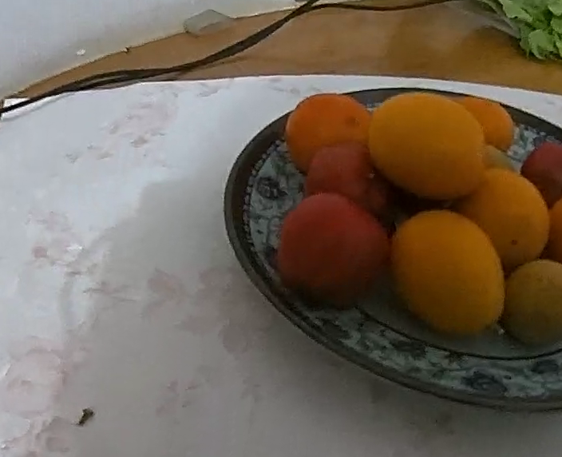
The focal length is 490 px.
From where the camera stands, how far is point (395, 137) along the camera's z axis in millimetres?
142

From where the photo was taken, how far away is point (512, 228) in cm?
14.0

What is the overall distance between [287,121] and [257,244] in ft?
0.19

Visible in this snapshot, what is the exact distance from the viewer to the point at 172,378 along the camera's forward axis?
137 mm

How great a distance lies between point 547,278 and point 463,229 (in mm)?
29

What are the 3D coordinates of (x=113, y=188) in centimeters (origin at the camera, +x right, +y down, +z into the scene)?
(-7.6, -2.0, 21.6)

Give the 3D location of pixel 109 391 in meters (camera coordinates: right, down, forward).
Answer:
(-0.052, 0.046, 0.134)

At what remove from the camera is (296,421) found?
12.4cm

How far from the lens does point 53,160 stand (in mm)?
244

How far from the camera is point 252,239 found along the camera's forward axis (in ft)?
0.52

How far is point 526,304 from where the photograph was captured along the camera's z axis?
127mm

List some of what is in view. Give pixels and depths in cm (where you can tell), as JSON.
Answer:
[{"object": "black charger cable", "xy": [142, 69]}, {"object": "white flowered cloth", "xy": [190, 439], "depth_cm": 12.1}]

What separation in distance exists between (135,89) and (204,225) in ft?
0.55

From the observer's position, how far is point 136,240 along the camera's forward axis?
0.18 meters

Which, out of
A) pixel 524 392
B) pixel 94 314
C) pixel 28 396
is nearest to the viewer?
pixel 524 392

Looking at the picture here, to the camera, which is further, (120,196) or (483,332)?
(120,196)

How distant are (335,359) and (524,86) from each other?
276mm

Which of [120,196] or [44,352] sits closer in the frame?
[44,352]
